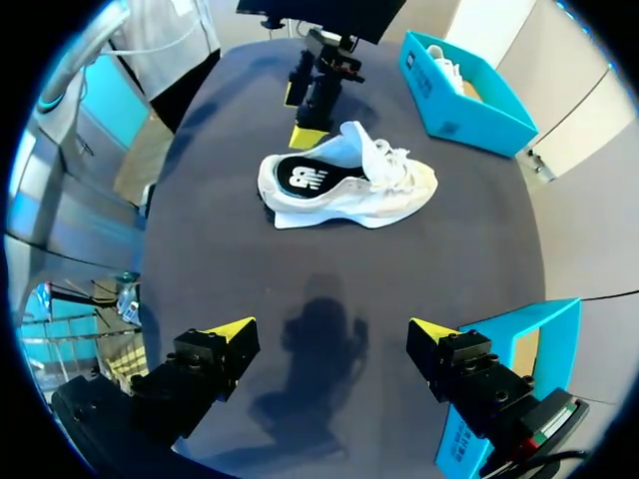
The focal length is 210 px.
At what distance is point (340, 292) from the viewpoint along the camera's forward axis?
0.324 metres

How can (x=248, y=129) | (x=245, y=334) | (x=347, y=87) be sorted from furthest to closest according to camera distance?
1. (x=347, y=87)
2. (x=248, y=129)
3. (x=245, y=334)

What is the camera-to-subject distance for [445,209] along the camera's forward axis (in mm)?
361

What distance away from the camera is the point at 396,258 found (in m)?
0.338

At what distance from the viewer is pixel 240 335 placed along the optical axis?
0.083 meters

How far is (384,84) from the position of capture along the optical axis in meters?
0.436

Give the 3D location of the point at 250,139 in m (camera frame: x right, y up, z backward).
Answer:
(-0.177, 0.226, -0.381)

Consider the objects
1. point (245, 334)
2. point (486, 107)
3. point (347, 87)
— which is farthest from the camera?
point (347, 87)

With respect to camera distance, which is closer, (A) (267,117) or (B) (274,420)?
(B) (274,420)

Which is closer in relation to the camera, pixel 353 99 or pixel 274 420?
pixel 274 420

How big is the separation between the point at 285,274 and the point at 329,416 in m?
0.265

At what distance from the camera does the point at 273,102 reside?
16.05 inches

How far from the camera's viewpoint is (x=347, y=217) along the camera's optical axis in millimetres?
323

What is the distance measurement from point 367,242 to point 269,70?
586 mm

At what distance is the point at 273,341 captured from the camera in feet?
0.994

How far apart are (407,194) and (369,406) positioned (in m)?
0.361

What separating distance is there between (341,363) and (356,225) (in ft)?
0.755

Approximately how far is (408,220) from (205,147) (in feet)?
1.518

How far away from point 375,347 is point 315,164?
296 mm

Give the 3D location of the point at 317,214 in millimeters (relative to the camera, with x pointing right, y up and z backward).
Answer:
(-24, 46, -305)

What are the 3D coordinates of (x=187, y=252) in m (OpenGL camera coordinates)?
(-0.275, -0.014, -0.327)

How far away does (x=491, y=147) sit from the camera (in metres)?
0.386

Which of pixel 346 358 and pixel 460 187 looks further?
pixel 460 187
